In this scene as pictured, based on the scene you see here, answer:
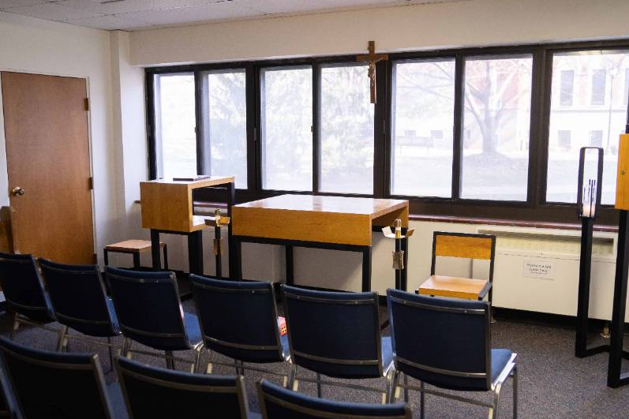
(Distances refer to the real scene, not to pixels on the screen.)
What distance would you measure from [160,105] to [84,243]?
1.79 meters

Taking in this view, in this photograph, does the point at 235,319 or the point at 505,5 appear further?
the point at 505,5

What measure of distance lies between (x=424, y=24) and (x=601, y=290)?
2.65 m

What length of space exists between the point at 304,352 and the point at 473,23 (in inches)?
135

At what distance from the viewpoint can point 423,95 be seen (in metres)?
5.79

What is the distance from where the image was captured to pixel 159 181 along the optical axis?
5.59m

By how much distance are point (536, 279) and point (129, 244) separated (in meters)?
3.93

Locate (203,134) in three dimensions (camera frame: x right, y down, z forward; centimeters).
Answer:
(-122, -82, 692)

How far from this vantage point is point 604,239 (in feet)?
16.4

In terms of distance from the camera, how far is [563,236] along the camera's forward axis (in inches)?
201

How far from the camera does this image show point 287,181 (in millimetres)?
6509

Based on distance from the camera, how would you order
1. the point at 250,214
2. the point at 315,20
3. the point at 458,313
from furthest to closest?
the point at 315,20, the point at 250,214, the point at 458,313

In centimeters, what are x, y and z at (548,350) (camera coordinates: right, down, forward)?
(173, 104, 460)

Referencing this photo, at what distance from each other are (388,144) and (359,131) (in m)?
0.34

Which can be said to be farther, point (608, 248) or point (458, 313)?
point (608, 248)

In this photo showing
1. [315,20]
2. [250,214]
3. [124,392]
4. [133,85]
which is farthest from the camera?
[133,85]

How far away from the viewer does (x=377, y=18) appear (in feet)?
18.4

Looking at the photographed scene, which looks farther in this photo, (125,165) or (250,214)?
(125,165)

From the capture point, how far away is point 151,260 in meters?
7.10

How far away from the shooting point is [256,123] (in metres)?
6.54

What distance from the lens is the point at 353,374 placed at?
302cm

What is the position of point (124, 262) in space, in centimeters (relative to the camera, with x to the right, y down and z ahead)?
(-212, 59, 703)

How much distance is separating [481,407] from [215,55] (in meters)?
4.38
